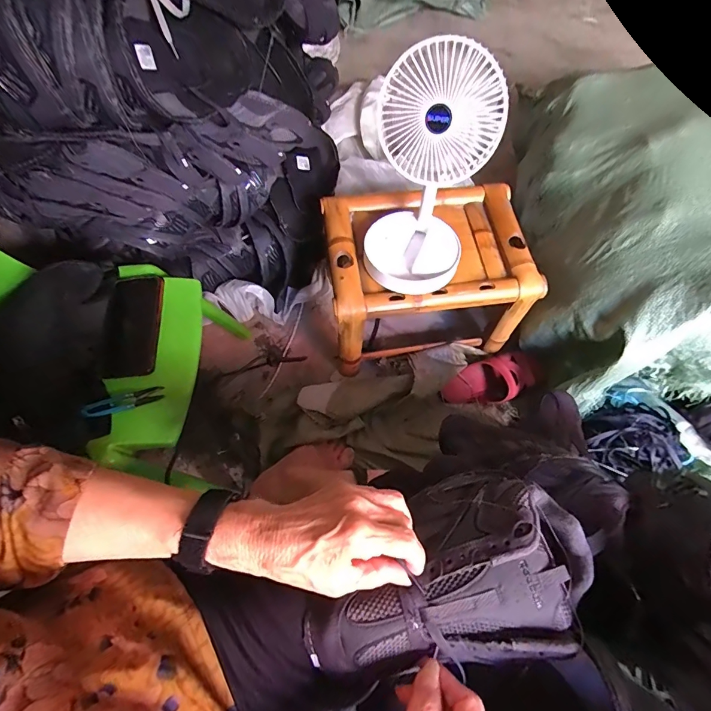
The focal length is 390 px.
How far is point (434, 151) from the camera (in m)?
0.504
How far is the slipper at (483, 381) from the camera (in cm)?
82.1
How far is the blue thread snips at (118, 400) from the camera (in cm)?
53.4
